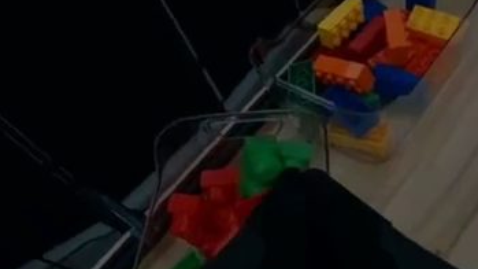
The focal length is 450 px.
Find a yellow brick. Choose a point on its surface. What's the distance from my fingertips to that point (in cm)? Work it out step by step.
Where the fingertips would meet: at (306, 193), depth ≈ 11.0 cm
Yellow brick: at (430, 21), depth ≈ 52.0 cm
Ahead = object depth - fingertip depth = 52.0 - 11.0 = 41.0 cm
Right of the fingertips ≈ 18.5 cm
Down from the fingertips ≈ -13.0 cm
Straight-line distance = √(ahead² + right² + down²) = √(41.0² + 18.5² + (-13.0)²) = 46.8 cm
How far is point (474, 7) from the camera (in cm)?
55.9
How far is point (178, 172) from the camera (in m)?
0.507
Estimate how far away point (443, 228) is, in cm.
42.2
